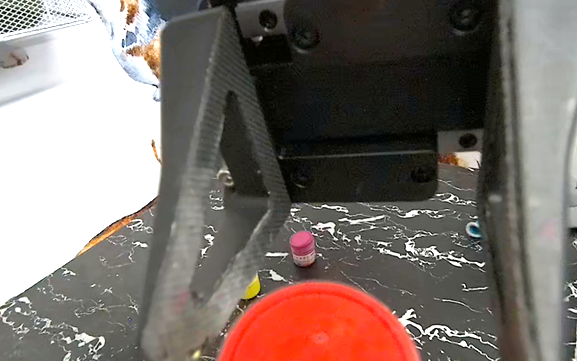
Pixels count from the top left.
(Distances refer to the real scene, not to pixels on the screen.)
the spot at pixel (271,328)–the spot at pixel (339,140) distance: 7.3 cm
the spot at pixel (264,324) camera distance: 6.7 cm
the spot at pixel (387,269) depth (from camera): 53.4 cm
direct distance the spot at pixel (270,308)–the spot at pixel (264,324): 0.3 cm
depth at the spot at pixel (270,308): 6.9 cm
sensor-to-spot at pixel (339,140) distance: 12.8 cm
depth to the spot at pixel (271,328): 6.6 cm
